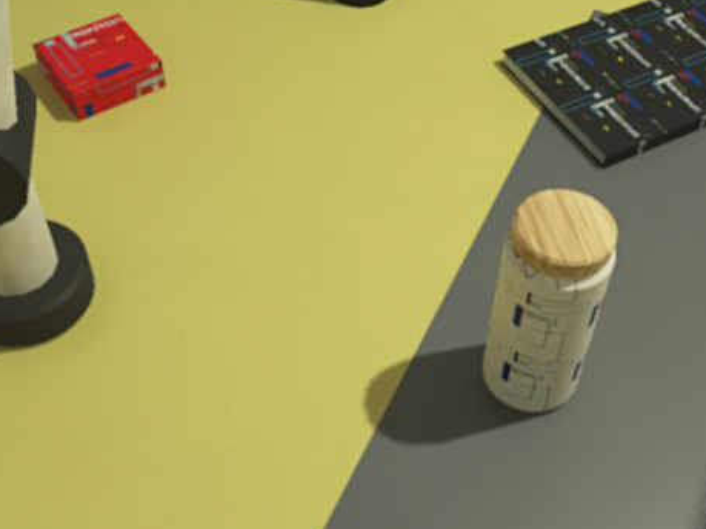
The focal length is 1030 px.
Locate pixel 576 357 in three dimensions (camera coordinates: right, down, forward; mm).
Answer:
(139, 58, 633)

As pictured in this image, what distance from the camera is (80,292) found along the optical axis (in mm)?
709

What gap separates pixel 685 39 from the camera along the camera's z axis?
913 mm

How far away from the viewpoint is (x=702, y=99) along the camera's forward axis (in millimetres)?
860

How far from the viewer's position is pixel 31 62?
90.5cm

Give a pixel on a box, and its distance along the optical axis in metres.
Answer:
(99, 66), 0.856 metres

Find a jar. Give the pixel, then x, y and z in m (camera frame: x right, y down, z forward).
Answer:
(548, 297), at (0.111, 0.019, 0.580)

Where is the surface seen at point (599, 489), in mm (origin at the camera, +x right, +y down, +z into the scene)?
(155, 141, 640)

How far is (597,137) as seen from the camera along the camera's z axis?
828mm

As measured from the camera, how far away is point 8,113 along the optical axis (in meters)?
0.60

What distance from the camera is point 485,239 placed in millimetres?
775

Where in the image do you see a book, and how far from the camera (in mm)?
(651,73), 881 mm

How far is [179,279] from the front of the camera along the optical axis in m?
0.75
